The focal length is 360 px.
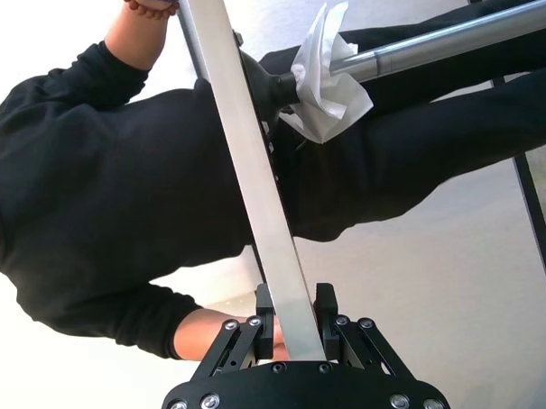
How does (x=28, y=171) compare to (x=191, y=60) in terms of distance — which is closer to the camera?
(x=28, y=171)

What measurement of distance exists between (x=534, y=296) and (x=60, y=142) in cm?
150.0

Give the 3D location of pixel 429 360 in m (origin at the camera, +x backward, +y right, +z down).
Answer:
(-1.260, 0.559, 0.561)

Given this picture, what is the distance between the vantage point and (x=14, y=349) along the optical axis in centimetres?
128.6

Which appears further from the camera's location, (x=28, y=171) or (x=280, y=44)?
(x=280, y=44)

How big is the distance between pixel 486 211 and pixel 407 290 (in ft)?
1.28

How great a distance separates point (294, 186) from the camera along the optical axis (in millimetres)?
679

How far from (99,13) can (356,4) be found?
2.894 ft

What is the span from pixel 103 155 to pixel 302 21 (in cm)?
90.4

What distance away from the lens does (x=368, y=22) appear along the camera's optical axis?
46.91 inches

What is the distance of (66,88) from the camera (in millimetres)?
641

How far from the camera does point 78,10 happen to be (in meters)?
1.22

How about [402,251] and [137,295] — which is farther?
[402,251]

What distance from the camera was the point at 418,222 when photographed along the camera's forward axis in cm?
123.1

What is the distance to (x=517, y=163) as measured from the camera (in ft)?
3.96

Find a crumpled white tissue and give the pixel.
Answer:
[326, 74]

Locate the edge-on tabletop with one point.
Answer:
(250, 165)

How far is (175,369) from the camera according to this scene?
128.5 centimetres

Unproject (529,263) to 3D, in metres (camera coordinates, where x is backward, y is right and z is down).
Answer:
(-1.234, 0.901, 0.208)
